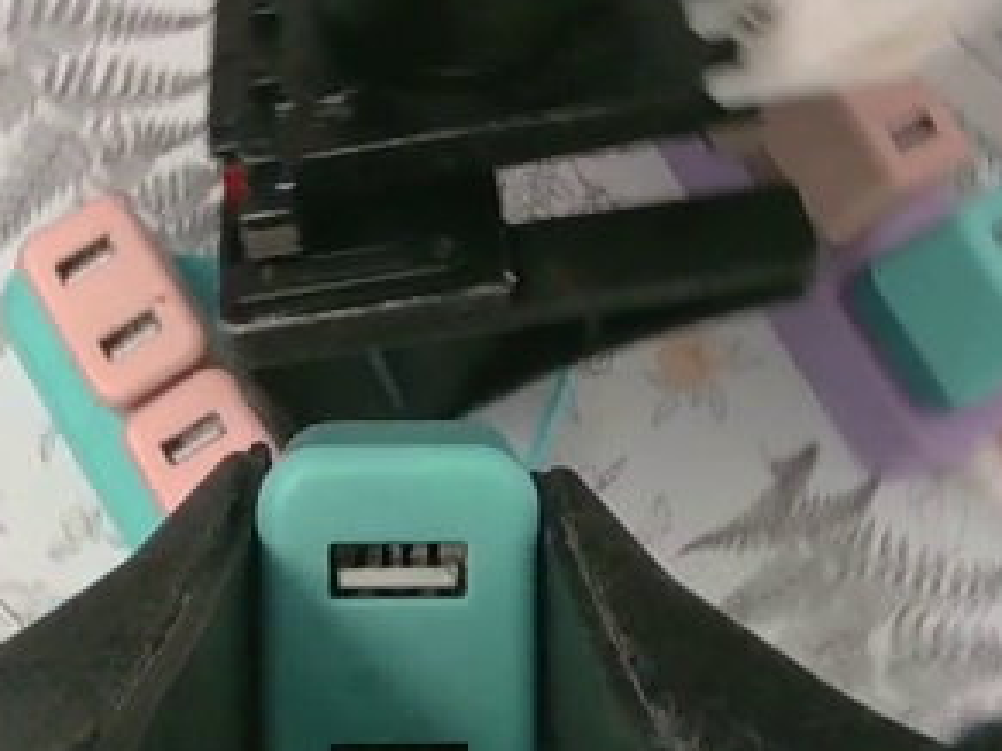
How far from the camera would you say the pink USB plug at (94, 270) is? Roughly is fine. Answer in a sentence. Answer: From the look of it, the pink USB plug at (94, 270) is 0.27 m from the camera.
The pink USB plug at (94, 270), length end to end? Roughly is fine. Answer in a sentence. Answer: The object referred to as the pink USB plug at (94, 270) is roughly 0.04 m long.
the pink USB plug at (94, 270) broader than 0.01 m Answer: Yes
